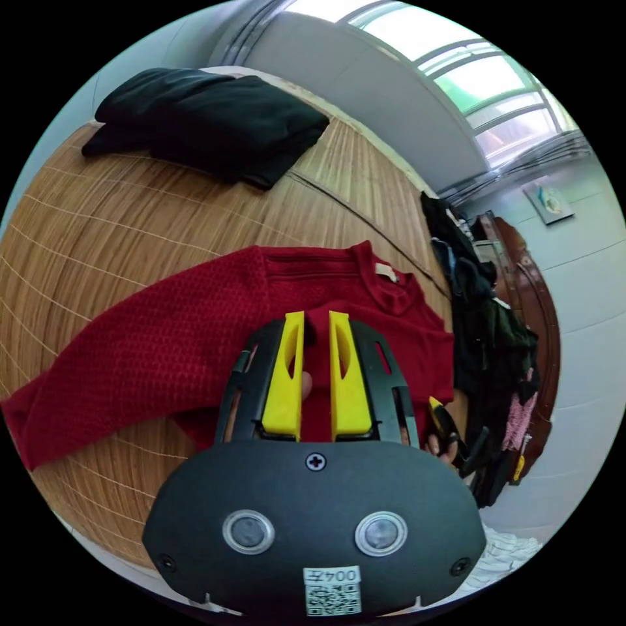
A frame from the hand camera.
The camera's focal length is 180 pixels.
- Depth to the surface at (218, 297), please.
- 6.4 inches
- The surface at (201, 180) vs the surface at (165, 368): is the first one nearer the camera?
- no
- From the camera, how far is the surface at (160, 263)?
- 6.0 inches
